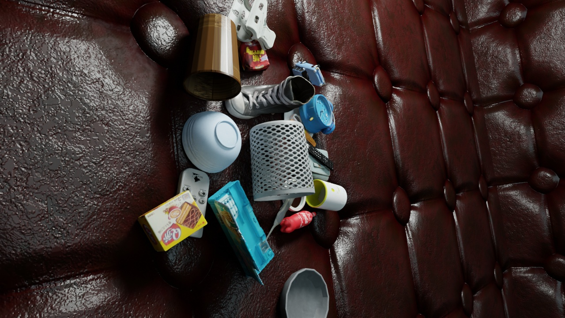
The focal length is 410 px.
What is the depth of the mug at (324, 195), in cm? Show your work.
Opposite edges: (307, 196), (344, 205)
Physical span across the line of sight: about 11.6 cm
Span in the image = sqrt((344 - 307)^2 + (205 - 196)^2) = 38 px
Depth = focal length * physical span / span in the image = 410 * 11.6 / 38 = 125.2 cm
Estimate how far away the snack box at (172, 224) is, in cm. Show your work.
Opposite edges: (147, 236), (198, 206)
Physical span across the line of sight: about 12.1 cm
Span in the image = sqrt((198 - 147)^2 + (236 - 206)^2) = 59 px
Depth = focal length * physical span / span in the image = 410 * 12.1 / 59 = 84.1 cm
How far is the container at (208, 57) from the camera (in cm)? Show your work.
Opposite edges: (227, 17), (206, 100)
Physical span across the line of sight: about 20.2 cm
Span in the image = sqrt((227 - 206)^2 + (100 - 17)^2) = 86 px
Depth = focal length * physical span / span in the image = 410 * 20.2 / 86 = 96.3 cm
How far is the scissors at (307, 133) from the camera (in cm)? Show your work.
Opposite edges: (292, 114), (316, 144)
Physical span across the line of sight: about 11.5 cm
Span in the image = sqrt((316 - 292)^2 + (144 - 114)^2) = 38 px
Depth = focal length * physical span / span in the image = 410 * 11.5 / 38 = 124.1 cm
